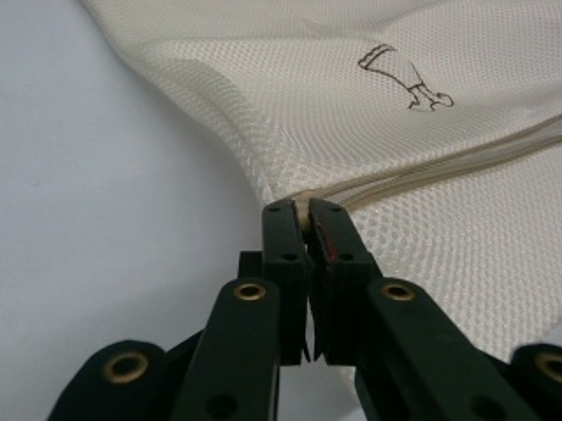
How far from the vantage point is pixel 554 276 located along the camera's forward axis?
7.88 inches

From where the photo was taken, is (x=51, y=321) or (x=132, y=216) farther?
(x=132, y=216)

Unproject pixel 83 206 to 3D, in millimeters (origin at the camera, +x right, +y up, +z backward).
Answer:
(-99, 2, -186)

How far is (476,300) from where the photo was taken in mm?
175

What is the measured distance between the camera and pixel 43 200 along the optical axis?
7.17 inches

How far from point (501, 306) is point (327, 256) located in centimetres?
13.5

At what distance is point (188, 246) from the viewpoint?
0.613 ft

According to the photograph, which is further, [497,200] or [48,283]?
[497,200]

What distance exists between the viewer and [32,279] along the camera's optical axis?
0.158m

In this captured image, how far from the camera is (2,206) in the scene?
175mm

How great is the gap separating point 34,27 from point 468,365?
33.3 centimetres

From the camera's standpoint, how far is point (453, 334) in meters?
0.062

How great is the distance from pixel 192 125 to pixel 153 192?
0.199 feet

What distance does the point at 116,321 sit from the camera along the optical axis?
0.156m

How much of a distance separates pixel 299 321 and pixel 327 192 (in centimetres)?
10.1

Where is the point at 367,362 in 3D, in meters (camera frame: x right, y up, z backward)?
(0.017, -0.030, -0.075)

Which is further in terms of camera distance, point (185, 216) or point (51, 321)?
point (185, 216)
